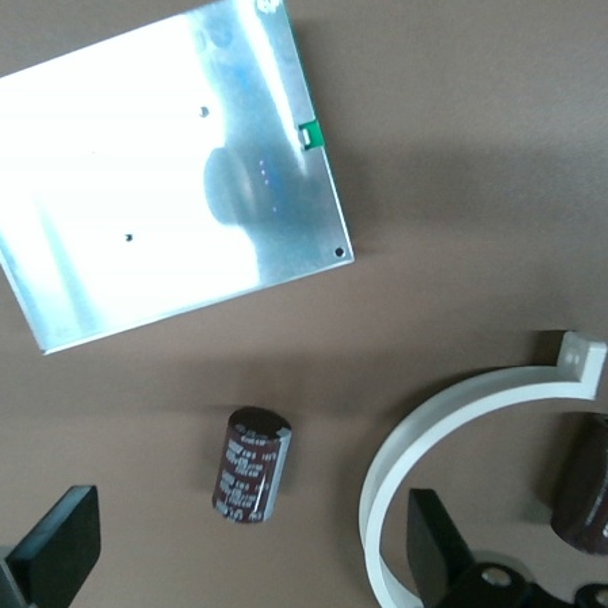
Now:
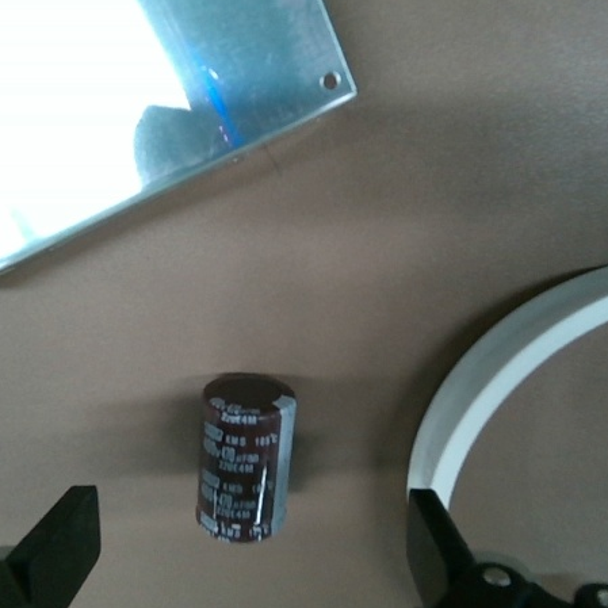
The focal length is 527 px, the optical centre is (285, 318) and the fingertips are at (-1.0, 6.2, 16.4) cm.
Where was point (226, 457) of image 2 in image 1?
[241, 464]
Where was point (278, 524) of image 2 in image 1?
[268, 514]
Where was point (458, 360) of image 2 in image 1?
[404, 417]
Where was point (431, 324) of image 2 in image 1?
[390, 389]
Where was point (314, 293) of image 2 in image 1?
[312, 360]
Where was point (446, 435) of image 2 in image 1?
[388, 467]
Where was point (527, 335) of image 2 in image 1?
[451, 407]
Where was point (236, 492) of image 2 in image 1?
[244, 488]
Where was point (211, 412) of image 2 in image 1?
[235, 433]
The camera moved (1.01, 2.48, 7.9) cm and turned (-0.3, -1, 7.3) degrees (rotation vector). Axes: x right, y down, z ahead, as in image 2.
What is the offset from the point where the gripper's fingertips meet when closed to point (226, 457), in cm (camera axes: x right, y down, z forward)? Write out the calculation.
In image 1: (241, 464)
Lens distortion: small
Corrected for the turn = (241, 464) rotated by (0.3, 1, -7.3) degrees = (269, 465)
Disparity in x = 269 - 226 = 43 px
Pixels from centre = 269 - 285 = -16 px
Depth = (focal length * move right - pixels from centre * move ahead) / disparity = (527 * 1.01 - (-16) * 7.9) / 43 = (532.27 - (-126.4)) / 43 = 658.67 / 43 = 15.3 cm
Right of the camera = (x - centre x) * depth / focal length = (226 - 285) * 15.3 / 527 = -1.7 cm
Down from the camera = (y - centre y) * depth / focal length = (457 - 318) * 15.3 / 527 = 4.0 cm
From the fingertips = (right, down, depth) - fingertips = (-1.7, 4.0, 15.3) - (-1.0, 6.2, 16.4) = (-0.7, -2.2, -1.1) cm
Between the fingers? no
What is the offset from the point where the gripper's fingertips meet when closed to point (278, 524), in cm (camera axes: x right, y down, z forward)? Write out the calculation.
In image 1: (268, 514)
Lens distortion: small
Corrected for the turn = (268, 514) rotated by (0.3, 1, -7.3) degrees = (302, 511)
Disparity in x = 302 - 278 = 24 px
Pixels from centre = 302 - 285 = 17 px
Depth = (focal length * move right - pixels from centre * move ahead) / disparity = (527 * 1.01 - 17 * 7.9) / 24 = (532.27 - 134.3) / 24 = 397.97 / 24 = 16.6 cm
Right of the camera = (x - centre x) * depth / focal length = (278 - 285) * 16.6 / 527 = -0.2 cm
Down from the camera = (y - centre y) * depth / focal length = (524 - 318) * 16.6 / 527 = 6.5 cm
From the fingertips = (right, down, depth) - fingertips = (-0.2, 6.5, 16.6) - (-1.0, 6.2, 16.4) = (0.8, 0.3, 0.2) cm
Between the fingers? yes
